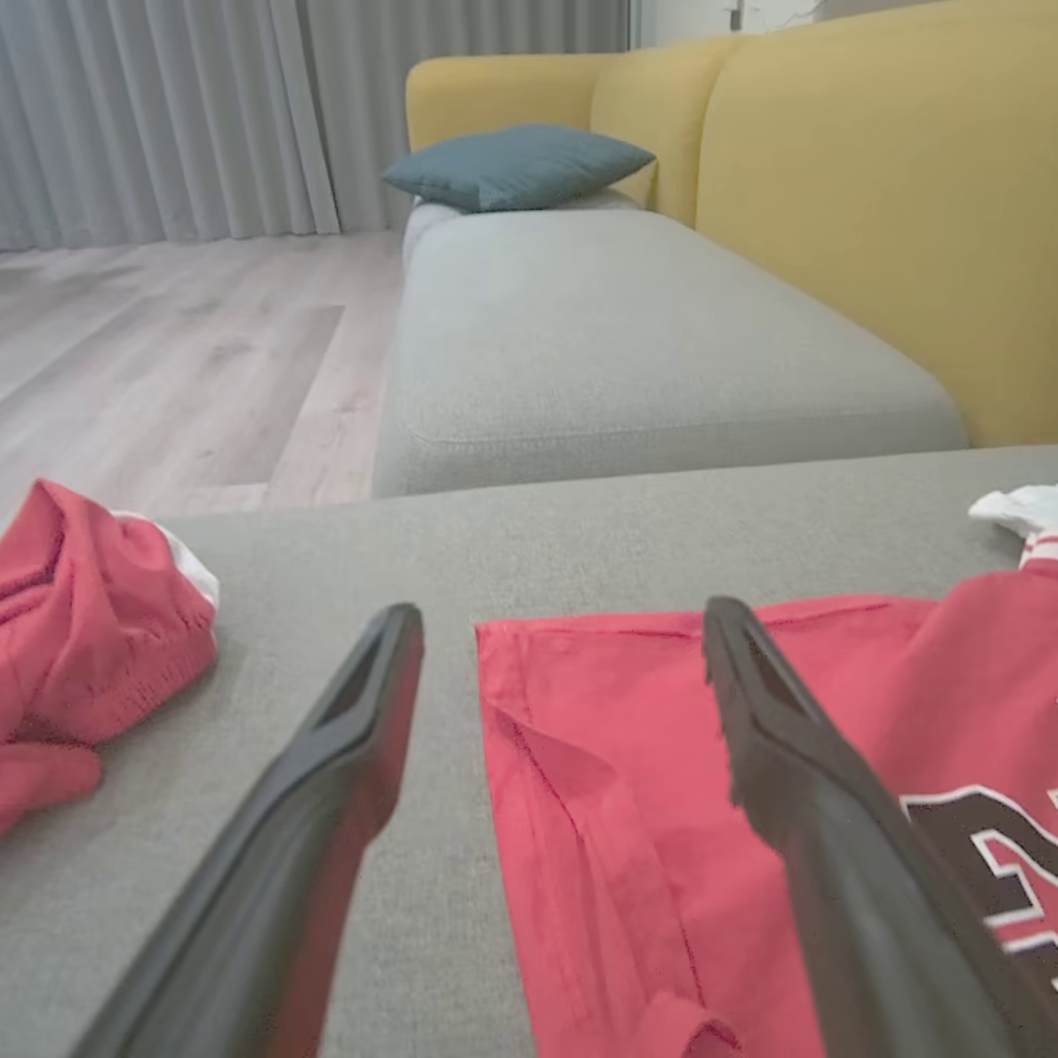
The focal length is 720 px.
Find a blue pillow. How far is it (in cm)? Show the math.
Position in the image: (523, 166)
Edges: (406, 191), (634, 146)
Size in pixels = √((634 − 406)² + (191 − 146)²) = 232 px
Real size ≈ 55.0 cm
Depth = focal length × real size / size in pixels = 720 × 55.0 / 232 = 170.7 cm
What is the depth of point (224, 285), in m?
2.59
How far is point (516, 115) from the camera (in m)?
2.52
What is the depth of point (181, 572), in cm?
31.3
